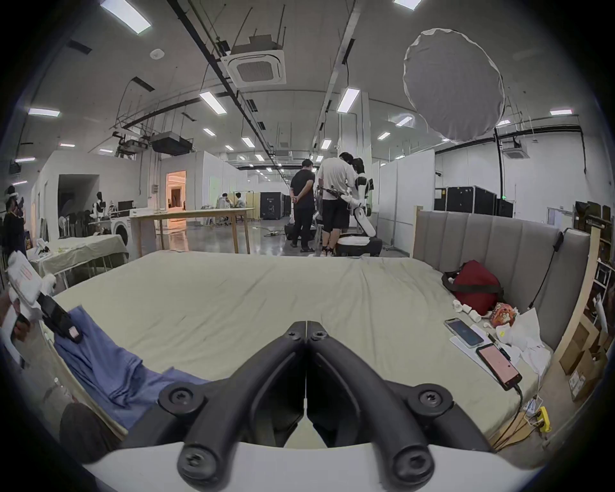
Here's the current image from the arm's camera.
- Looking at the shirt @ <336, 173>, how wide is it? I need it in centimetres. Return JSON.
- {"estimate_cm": 56}
